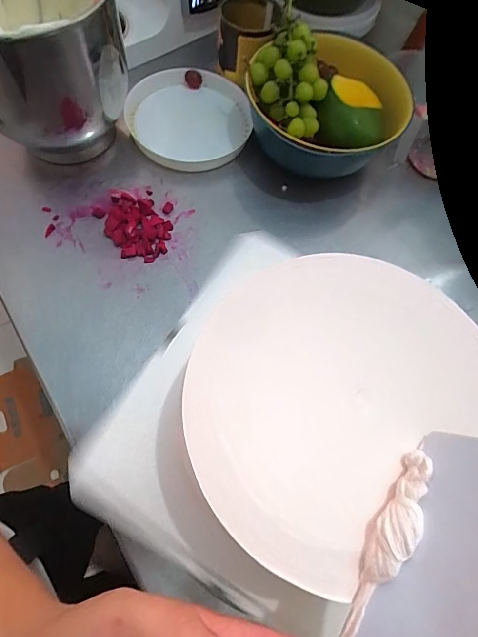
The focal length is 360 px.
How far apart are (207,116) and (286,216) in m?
0.23

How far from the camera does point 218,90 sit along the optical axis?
625 mm

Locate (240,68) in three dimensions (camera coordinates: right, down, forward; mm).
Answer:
(2, -404, 589)

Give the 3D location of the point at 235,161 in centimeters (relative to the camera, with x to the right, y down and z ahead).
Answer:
(-0.5, -25.8, 59.8)

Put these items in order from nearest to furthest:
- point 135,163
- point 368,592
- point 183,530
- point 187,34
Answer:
point 368,592, point 183,530, point 135,163, point 187,34

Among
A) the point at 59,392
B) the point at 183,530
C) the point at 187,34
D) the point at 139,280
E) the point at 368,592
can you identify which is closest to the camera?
the point at 368,592

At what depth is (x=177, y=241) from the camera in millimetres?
536

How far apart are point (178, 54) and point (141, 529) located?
0.77 meters

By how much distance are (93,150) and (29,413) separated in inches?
36.87

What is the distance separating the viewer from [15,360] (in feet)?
3.97

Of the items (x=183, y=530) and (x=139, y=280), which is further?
(x=139, y=280)

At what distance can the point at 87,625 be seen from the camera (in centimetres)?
15.2

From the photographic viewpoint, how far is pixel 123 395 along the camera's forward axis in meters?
0.32

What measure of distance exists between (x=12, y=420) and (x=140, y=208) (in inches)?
37.91

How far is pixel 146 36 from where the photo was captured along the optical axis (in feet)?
2.11

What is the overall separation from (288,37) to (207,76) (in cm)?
15.8

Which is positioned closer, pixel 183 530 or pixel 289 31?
pixel 183 530

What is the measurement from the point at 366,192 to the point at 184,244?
344 millimetres

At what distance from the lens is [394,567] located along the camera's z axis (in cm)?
17.4

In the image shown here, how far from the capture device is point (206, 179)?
58.7 centimetres

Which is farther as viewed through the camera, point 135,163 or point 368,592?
point 135,163

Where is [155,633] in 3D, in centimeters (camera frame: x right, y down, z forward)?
(-3.4, 12.9, 14.9)

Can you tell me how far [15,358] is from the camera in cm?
121.3
